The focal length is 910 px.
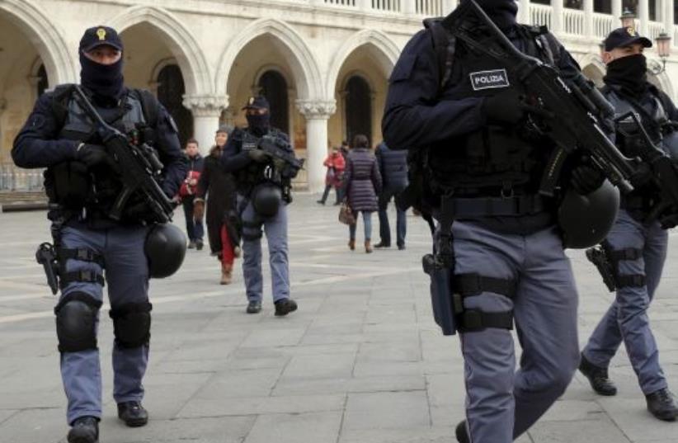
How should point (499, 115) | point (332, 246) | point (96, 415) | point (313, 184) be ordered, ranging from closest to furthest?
point (499, 115)
point (96, 415)
point (332, 246)
point (313, 184)

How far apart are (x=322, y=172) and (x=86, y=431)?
22.9 metres

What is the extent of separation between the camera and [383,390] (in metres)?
4.82

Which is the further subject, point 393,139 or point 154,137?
point 154,137

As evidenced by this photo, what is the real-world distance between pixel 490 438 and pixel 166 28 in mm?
20500

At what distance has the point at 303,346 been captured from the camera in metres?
6.10

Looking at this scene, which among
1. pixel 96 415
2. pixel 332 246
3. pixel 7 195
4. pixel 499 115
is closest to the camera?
pixel 499 115

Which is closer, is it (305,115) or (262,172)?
(262,172)

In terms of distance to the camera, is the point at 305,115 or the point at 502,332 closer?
the point at 502,332

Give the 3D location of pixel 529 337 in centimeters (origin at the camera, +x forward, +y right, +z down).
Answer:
(306, 64, 39)

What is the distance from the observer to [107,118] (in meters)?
4.34

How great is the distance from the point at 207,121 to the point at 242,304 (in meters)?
15.8

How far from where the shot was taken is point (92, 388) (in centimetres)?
398

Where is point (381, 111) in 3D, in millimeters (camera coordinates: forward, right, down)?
(31484, 1462, -3777)

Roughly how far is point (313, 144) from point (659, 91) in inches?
872

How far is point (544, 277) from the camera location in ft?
10.1

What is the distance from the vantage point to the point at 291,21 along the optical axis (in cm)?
2473

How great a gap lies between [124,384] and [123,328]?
0.28 metres

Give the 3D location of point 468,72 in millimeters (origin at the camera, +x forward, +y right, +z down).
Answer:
(3074, 437, -502)

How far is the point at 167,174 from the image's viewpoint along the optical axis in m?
4.59

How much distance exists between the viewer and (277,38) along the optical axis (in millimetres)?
24609

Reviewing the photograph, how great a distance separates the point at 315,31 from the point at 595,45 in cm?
1277

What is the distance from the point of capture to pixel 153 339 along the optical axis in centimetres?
656
